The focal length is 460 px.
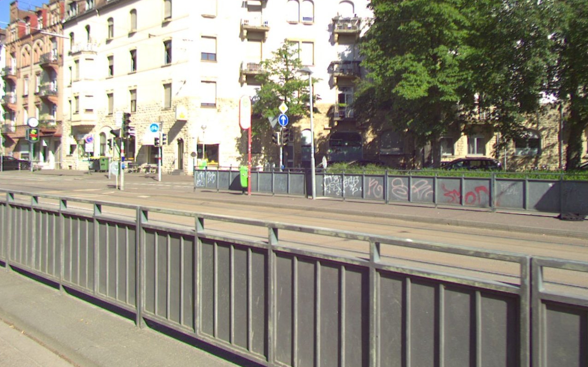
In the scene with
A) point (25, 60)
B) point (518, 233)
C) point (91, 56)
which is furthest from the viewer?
point (25, 60)

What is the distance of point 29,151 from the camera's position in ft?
174

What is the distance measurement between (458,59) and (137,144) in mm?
27659

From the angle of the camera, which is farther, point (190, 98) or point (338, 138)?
point (338, 138)

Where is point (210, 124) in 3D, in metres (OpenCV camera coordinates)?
(-6.47, -4.40, 34.99)

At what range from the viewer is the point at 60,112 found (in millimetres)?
47855

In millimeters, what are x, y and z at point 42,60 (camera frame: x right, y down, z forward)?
(-27310, -12989, 48269)

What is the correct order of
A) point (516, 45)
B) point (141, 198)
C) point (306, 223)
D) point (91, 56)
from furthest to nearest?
point (91, 56), point (516, 45), point (141, 198), point (306, 223)

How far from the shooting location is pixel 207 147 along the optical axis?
35152 mm

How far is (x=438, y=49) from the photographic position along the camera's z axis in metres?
20.8

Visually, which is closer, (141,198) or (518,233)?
(518,233)

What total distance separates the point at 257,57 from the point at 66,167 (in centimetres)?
2471

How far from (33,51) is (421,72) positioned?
4884cm

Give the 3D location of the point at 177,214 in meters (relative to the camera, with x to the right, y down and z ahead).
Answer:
(-3.07, 0.80, 12.06)

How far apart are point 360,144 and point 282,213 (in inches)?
1151

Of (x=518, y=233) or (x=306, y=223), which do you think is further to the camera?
(x=306, y=223)

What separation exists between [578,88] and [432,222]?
16129 mm

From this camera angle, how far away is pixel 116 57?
4059 cm

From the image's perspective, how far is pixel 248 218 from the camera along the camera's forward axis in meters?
11.2

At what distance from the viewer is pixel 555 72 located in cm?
1831

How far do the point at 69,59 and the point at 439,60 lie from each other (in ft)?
128

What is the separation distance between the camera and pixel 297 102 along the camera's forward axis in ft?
108

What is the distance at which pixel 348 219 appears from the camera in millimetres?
11128
